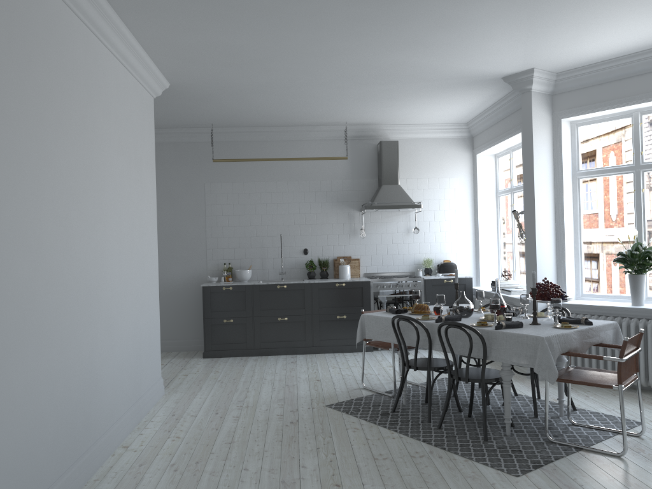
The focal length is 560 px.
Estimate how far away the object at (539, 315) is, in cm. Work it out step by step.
Endpoints: (528, 316), (547, 316)
True size ≈ 17.3 cm
Apparent size = 547 − 528 = 19 px
Distance from the camera = focal length × true size ÷ apparent size = 560 × 17.3 ÷ 19 = 509.9 cm
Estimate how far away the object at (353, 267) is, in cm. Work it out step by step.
Endpoints: (333, 267), (360, 267)
True size ≈ 41.0 cm
Apparent size = 360 − 333 = 27 px
Distance from the camera = focal length × true size ÷ apparent size = 560 × 41.0 ÷ 27 = 850.4 cm
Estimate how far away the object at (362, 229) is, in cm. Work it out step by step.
Endpoints: (362, 212), (362, 238)
True size ≈ 38.4 cm
Apparent size = 238 − 212 = 26 px
Distance from the camera = focal length × true size ÷ apparent size = 560 × 38.4 ÷ 26 = 827.1 cm
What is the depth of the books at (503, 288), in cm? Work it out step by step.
Endpoints: (491, 288), (519, 286)
True size ≈ 38.5 cm
Apparent size = √((519 − 491)² + (288 − 286)²) = 28 px
Distance from the camera = focal length × true size ÷ apparent size = 560 × 38.5 ÷ 28 = 770.0 cm
